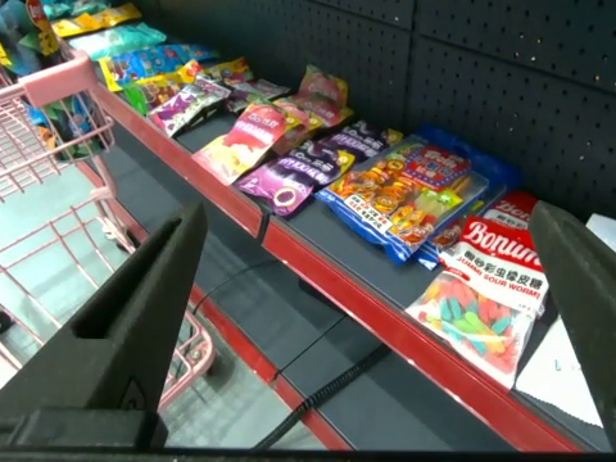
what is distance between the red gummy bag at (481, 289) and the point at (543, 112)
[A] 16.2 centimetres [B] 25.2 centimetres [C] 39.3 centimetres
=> B
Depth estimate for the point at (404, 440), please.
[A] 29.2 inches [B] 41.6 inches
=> A
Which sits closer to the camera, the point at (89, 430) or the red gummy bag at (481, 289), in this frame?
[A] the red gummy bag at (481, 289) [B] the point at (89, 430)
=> B
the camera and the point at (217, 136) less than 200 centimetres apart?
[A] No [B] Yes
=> B
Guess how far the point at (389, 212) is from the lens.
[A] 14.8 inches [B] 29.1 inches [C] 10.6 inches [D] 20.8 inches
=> D
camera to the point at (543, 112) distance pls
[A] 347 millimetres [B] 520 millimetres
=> B
